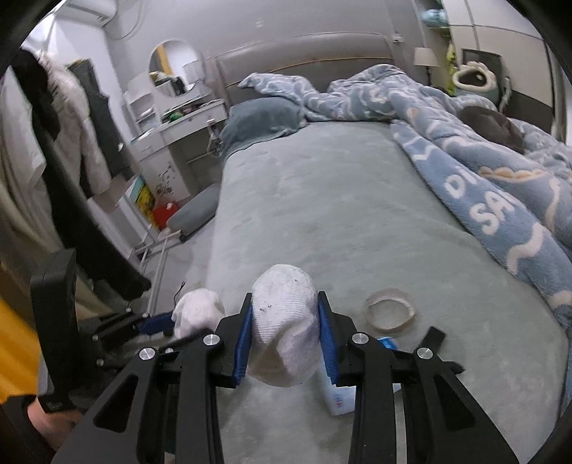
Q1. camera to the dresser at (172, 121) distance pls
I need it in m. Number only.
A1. 1.217

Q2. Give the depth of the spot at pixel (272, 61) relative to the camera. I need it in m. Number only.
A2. 1.193

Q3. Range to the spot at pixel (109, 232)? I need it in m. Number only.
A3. 1.013

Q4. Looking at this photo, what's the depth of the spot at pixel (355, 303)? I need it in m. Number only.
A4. 0.220

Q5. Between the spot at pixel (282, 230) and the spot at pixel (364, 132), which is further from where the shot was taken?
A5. spot at pixel (364, 132)

